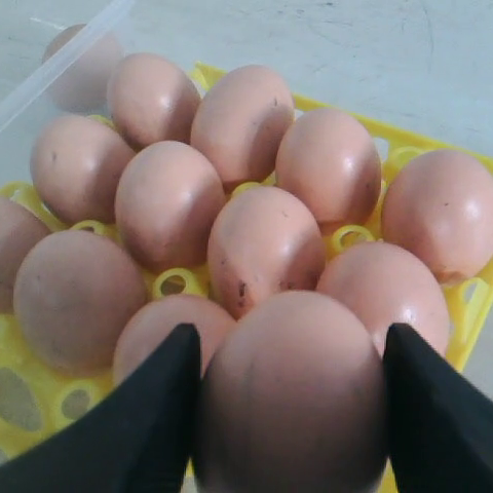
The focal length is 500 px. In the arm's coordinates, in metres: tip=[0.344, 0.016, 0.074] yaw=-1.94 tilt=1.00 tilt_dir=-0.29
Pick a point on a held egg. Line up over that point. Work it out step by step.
Held egg: at (293, 401)
Spot straight below the gripper: (294, 359)
Gap right in the picture ≈ 0.002 m
Gap up in the picture ≈ -0.017 m
Picture right, in the arm's axes = (cos(yaw), sin(yaw)) = (cos(-1.94), sin(-1.94)) = (-0.361, -0.933)
Picture up, in the arm's axes = (-sin(yaw), cos(yaw)) = (0.933, -0.361)
Move = gap right × picture right + gap up × picture up = 0.002 × (-0.361, -0.933) + (-0.017) × (0.933, -0.361) = (-0.017, 0.004) m
New position = tip + move = (0.344, 0.016) + (-0.017, 0.004) = (0.327, 0.020) m
Distance to move = √((-0.017)² + 0.004²) = 0.017 m
Lined up before the move (within 0.02 m)? 0.017 < 0.02, so yes
